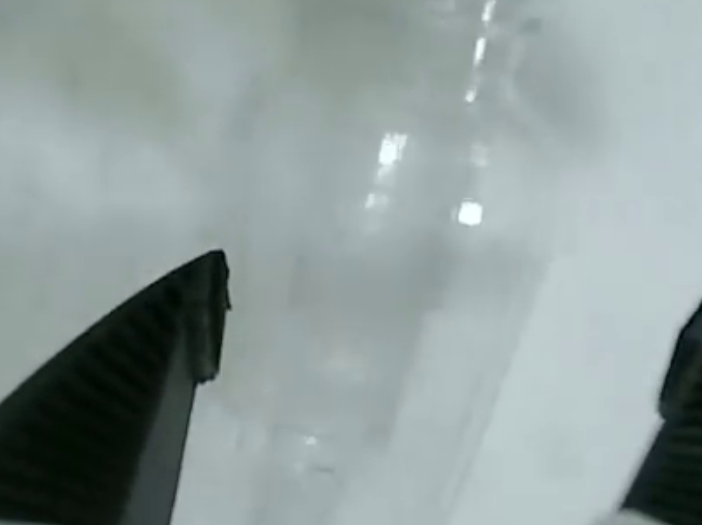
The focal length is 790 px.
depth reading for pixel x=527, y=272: 15.0 centimetres.
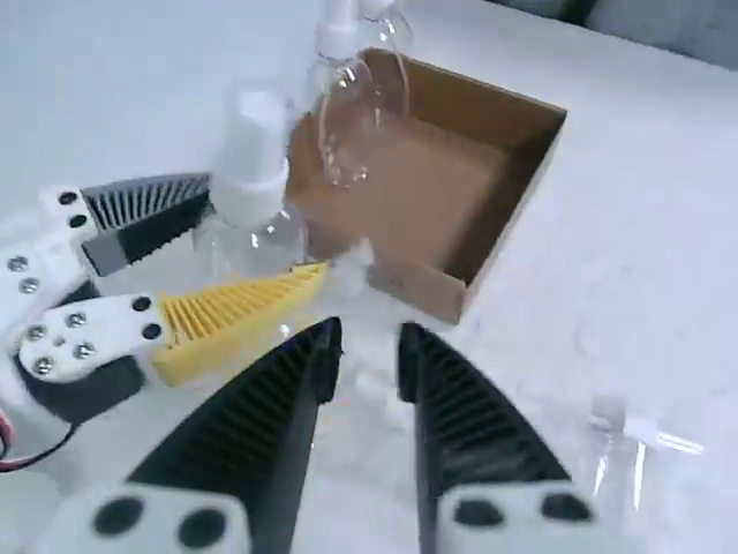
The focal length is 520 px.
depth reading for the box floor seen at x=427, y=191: 42.0 centimetres.
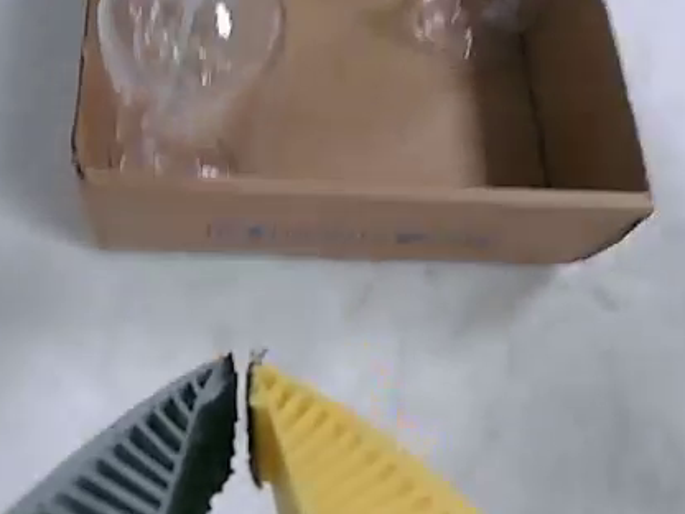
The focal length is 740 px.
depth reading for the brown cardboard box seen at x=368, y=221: 20.6 centimetres.
